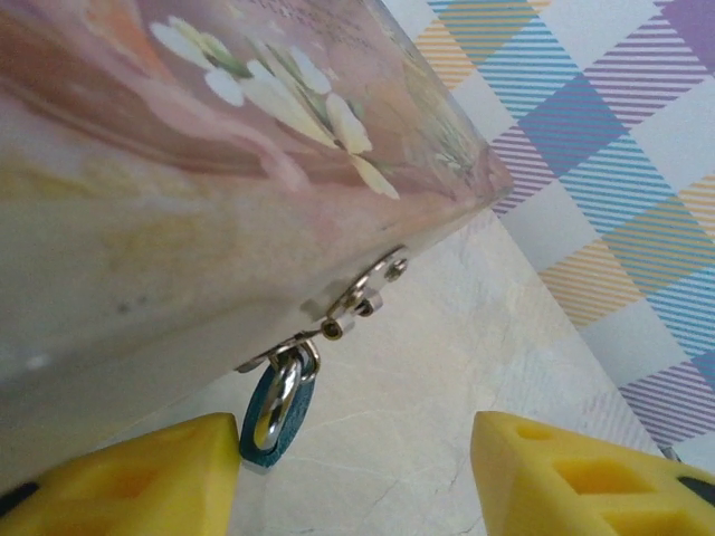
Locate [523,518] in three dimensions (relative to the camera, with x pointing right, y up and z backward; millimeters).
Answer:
(27, -39, -68)

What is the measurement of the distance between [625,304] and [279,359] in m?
0.56

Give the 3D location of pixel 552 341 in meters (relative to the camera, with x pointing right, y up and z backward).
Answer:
(0.189, -0.067, -0.409)

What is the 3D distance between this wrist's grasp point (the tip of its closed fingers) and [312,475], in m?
0.05

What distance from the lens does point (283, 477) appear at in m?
0.13

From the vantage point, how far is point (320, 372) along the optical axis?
161mm

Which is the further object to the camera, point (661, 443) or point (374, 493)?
point (661, 443)

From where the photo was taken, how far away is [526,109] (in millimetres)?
545

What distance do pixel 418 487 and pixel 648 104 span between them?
20.43 inches

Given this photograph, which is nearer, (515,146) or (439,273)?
(439,273)

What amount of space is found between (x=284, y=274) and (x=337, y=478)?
0.11 m

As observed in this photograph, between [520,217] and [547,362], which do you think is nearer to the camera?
[547,362]

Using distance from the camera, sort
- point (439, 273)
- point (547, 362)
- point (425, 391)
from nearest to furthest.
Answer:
point (425, 391) < point (439, 273) < point (547, 362)

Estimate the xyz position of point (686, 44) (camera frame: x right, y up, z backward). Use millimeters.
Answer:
(356, 240, -462)

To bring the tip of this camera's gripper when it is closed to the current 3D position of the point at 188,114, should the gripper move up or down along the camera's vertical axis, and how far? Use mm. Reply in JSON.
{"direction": "up", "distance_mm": 54}

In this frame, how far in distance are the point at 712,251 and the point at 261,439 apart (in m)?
0.58

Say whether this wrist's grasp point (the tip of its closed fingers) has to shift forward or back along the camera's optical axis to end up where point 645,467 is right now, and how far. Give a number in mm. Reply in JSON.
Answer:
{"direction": "back", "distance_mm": 27}

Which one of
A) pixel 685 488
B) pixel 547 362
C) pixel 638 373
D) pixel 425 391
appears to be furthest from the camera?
pixel 638 373

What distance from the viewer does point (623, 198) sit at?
0.51m

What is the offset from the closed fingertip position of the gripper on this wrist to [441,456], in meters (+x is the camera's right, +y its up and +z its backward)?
(0.038, -0.045, -0.094)

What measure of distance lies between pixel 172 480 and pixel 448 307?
0.757 feet

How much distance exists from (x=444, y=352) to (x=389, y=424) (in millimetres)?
76

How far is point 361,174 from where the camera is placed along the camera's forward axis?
0.08 m

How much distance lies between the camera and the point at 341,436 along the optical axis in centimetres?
15.1

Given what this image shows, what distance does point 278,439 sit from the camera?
0.09m

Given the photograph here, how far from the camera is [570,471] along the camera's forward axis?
7.0 centimetres

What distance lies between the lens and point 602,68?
50.0 cm
